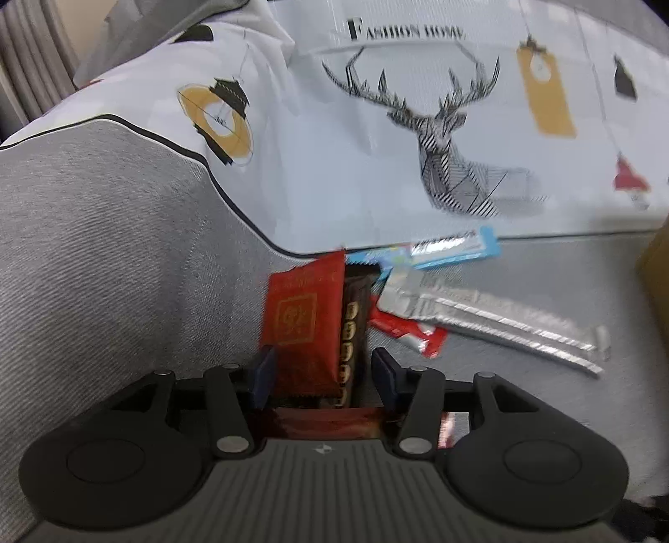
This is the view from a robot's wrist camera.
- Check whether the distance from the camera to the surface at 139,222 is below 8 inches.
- yes
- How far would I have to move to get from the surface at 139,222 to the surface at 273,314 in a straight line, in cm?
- around 9.3 centimeters
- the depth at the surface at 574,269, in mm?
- around 186 millimeters
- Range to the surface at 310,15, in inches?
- around 9.8 inches
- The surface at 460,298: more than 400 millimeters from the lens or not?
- no
